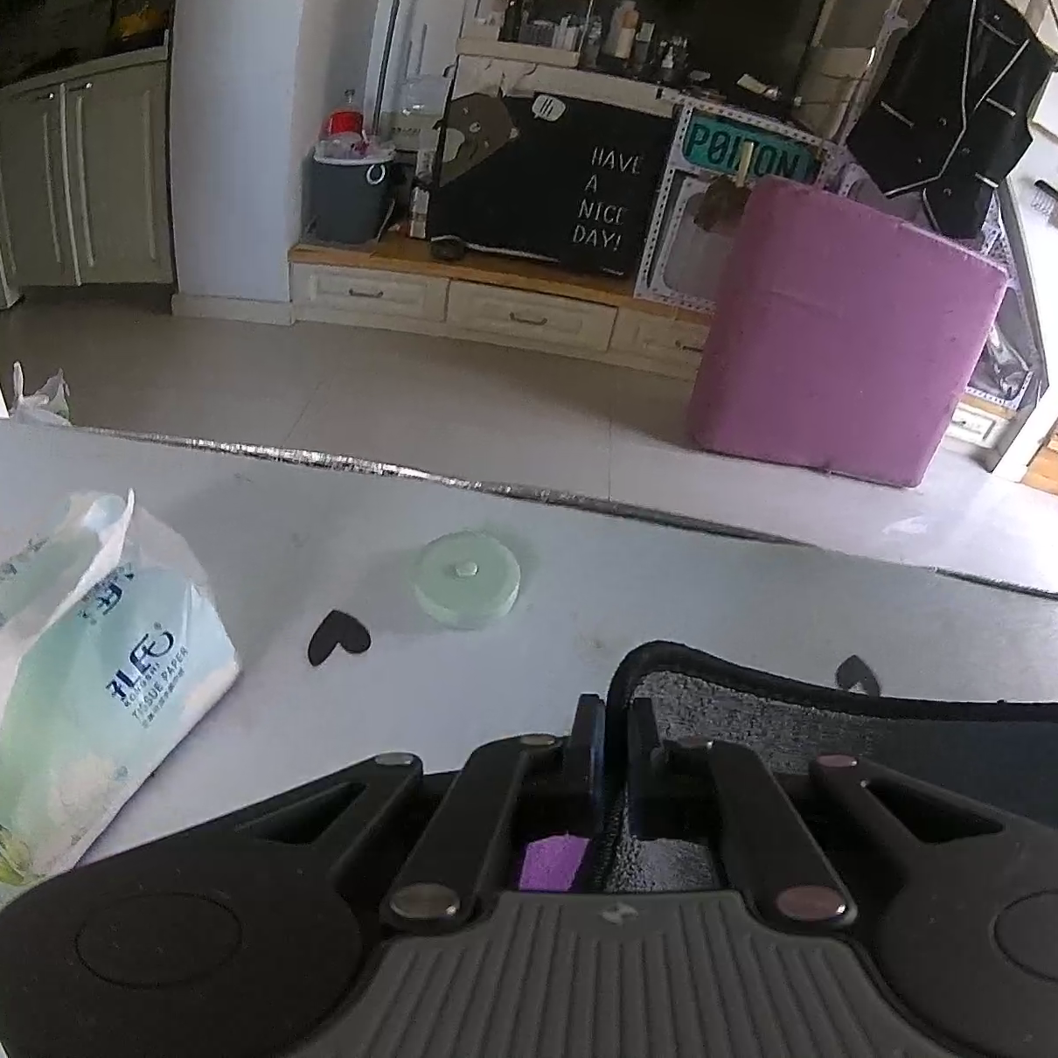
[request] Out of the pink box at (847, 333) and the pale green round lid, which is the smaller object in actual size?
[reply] The pale green round lid.
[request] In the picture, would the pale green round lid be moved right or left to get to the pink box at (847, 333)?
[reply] Right.
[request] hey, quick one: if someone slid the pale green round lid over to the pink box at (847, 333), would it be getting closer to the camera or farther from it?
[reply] Farther.
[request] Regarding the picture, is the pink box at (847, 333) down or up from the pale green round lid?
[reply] Up.
